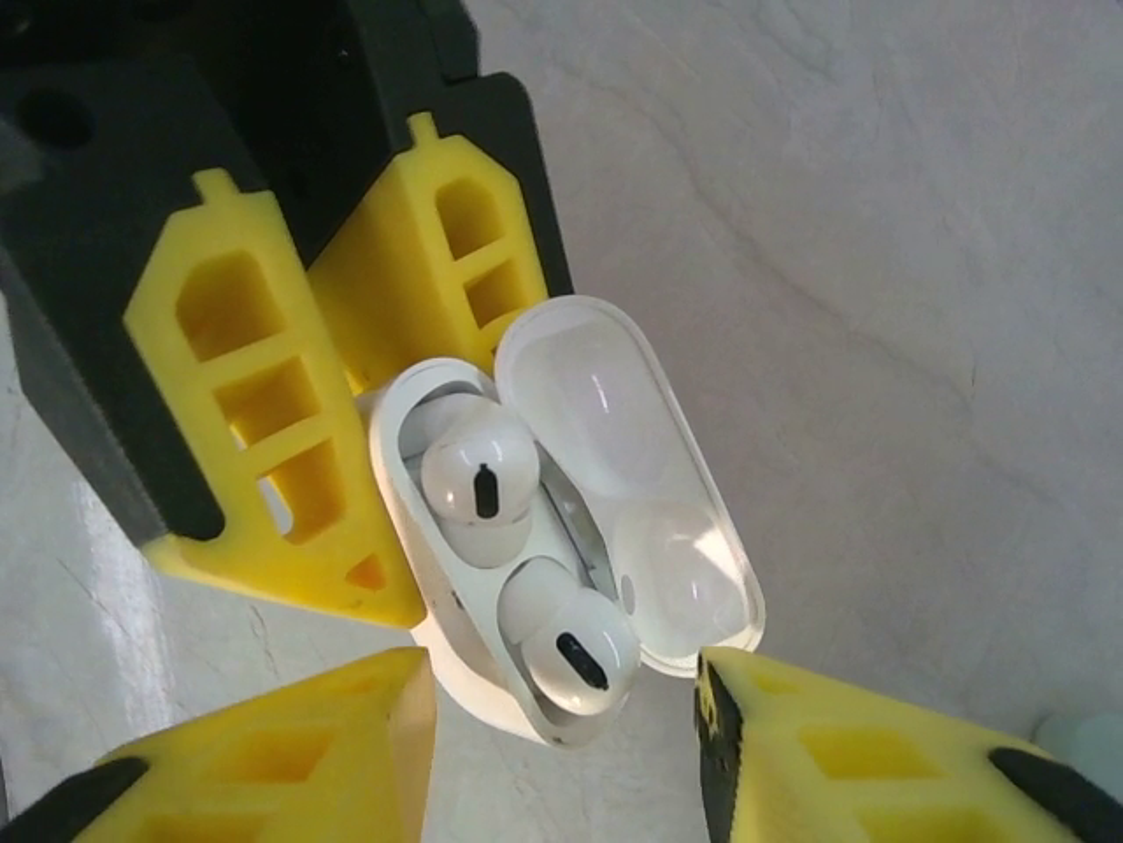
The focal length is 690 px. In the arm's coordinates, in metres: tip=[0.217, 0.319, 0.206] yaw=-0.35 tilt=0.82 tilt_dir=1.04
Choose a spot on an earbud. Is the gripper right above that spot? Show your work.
Earbud: at (574, 641)
Spot straight below the gripper: (564, 684)
Gap right in the image ≈ 0.000 m
Gap up in the image ≈ 0.005 m
Image right, in the arm's axes = (cos(yaw), sin(yaw)) = (cos(-0.35), sin(-0.35)) = (0.939, -0.343)
Image up, in the arm's axes = (-sin(yaw), cos(yaw)) = (0.343, 0.939)
Move = gap right · image right + gap up · image up = 0.000 · (0.939, -0.343) + 0.005 · (0.343, 0.939) = (0.002, 0.005) m
Target = tip + move = (0.217, 0.319) + (0.002, 0.005) = (0.219, 0.324) m
Length of the move = √(0.002² + 0.005²) = 0.005 m
Lined up (within 0.02 m)? 0.005 < 0.02, so yes
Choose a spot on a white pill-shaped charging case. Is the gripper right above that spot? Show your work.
White pill-shaped charging case: at (629, 513)
Spot straight below the gripper: (564, 684)
Gap right in the image ≈ 0.009 m
Gap up in the image ≈ 0.022 m
Image right, in the arm's axes = (cos(yaw), sin(yaw)) = (cos(-0.35), sin(-0.35)) = (0.939, -0.343)
Image up, in the arm's axes = (-sin(yaw), cos(yaw)) = (0.343, 0.939)
Move = gap right · image right + gap up · image up = 0.009 · (0.939, -0.343) + 0.022 · (0.343, 0.939) = (0.016, 0.018) m
Target = tip + move = (0.217, 0.319) + (0.016, 0.018) = (0.233, 0.337) m
Length of the move = √(0.016² + 0.018²) = 0.024 m
Lined up (within 0.02 m)? 0.024 ≥ 0.02, so no
